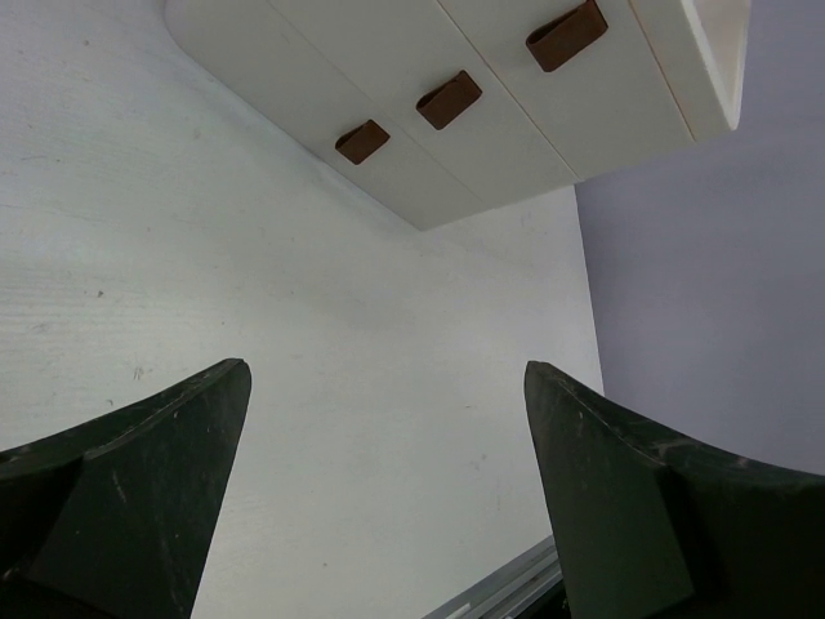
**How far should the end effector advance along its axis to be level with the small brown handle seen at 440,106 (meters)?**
The gripper's remaining advance to be level with the small brown handle seen at 440,106 is 0.213 m.

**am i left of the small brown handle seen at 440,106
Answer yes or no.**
yes

